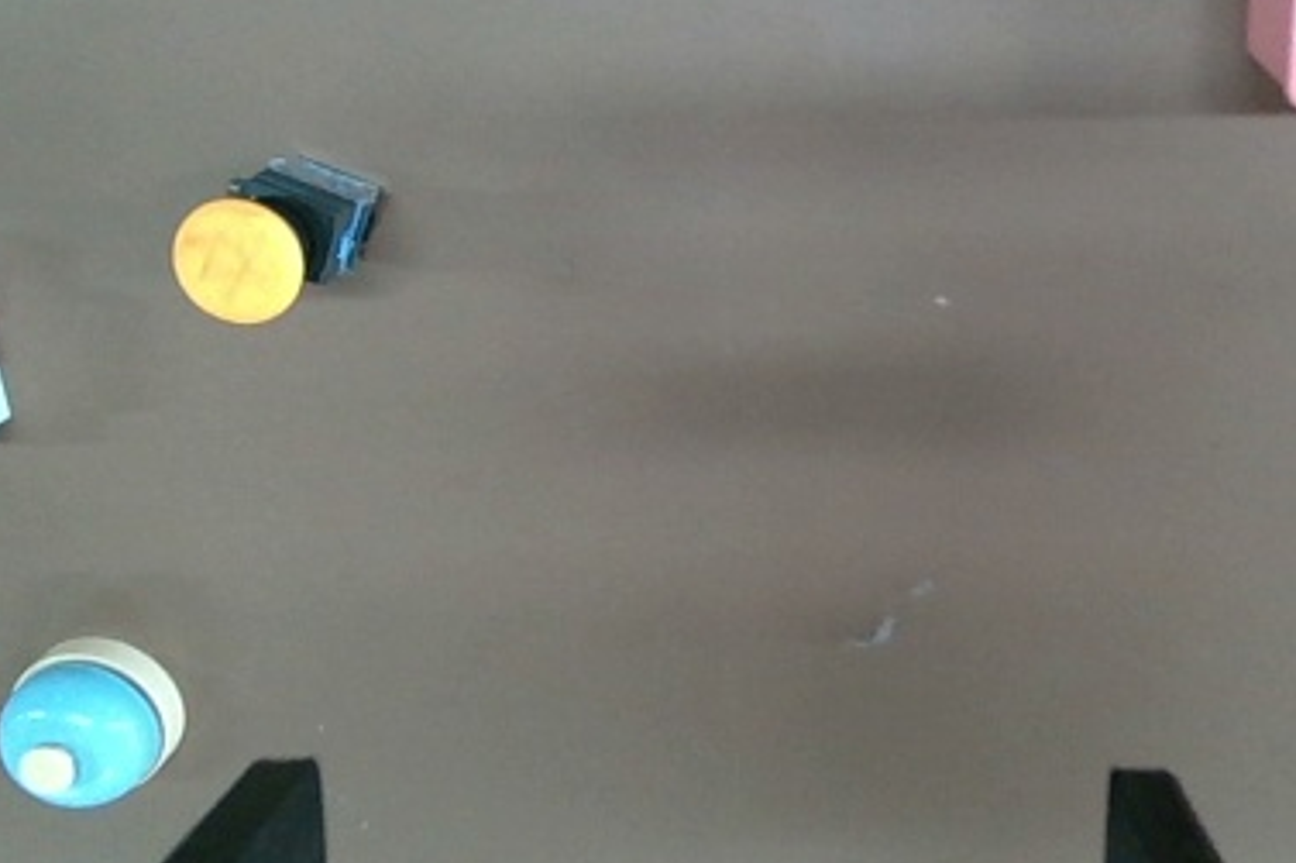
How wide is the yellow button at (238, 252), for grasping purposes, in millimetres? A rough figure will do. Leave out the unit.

40

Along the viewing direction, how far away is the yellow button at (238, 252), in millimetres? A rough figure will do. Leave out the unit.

399

